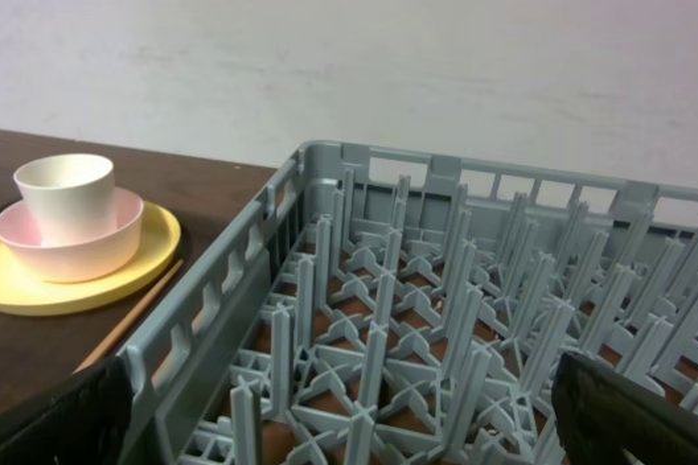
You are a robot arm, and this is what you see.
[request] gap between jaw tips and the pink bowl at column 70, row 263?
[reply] My estimate: 339 millimeters.
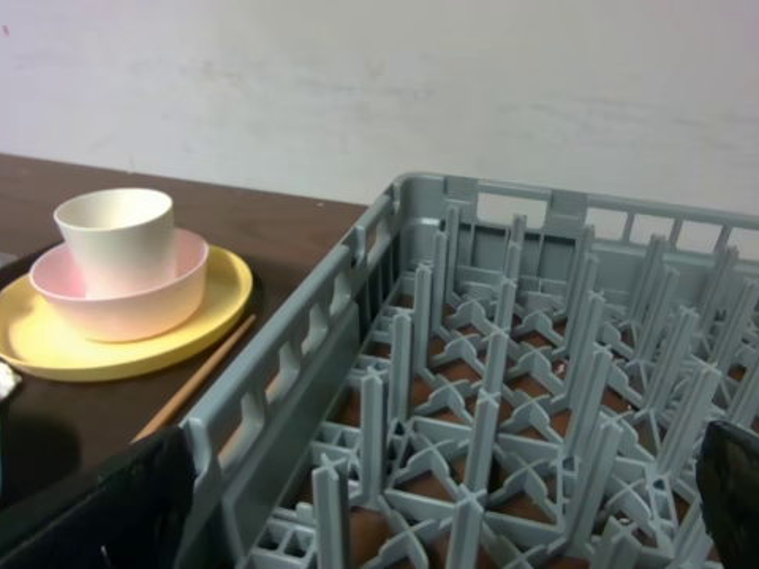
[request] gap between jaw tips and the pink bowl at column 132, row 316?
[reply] My estimate: 337 millimeters.
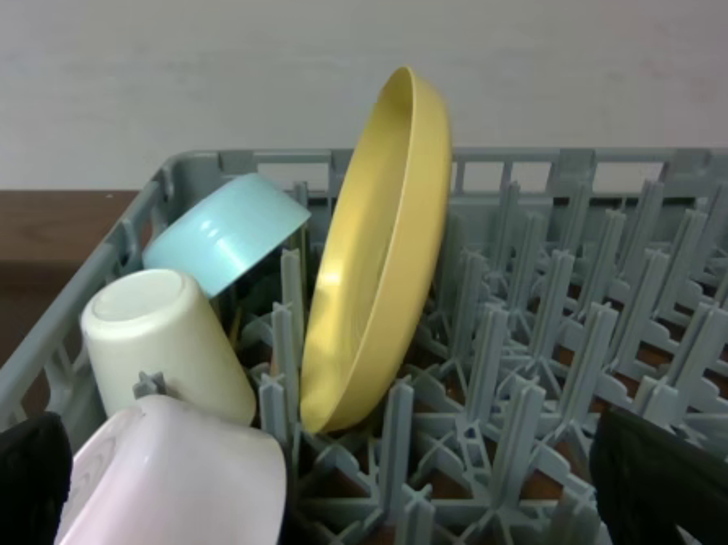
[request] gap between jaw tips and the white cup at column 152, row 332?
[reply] My estimate: 156 millimeters.
